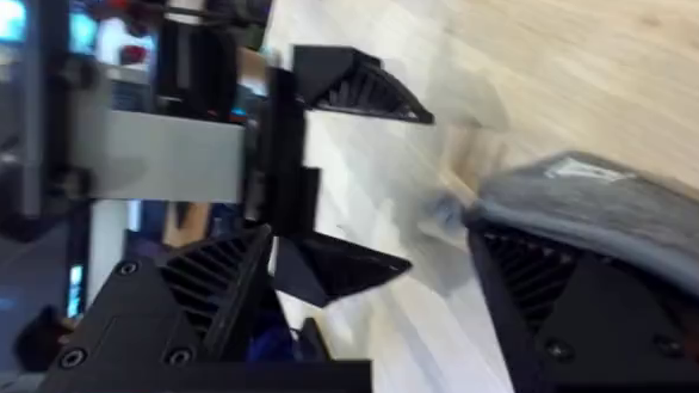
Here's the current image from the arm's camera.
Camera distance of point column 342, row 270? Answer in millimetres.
Roughly 307 millimeters.
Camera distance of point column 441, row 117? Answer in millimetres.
Roughly 374 millimeters.
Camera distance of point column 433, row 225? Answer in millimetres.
Roughly 377 millimeters.
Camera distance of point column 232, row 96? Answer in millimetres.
Roughly 334 millimeters.
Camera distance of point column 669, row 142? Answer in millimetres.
Roughly 219 millimeters.
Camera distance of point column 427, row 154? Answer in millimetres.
Roughly 390 millimeters.
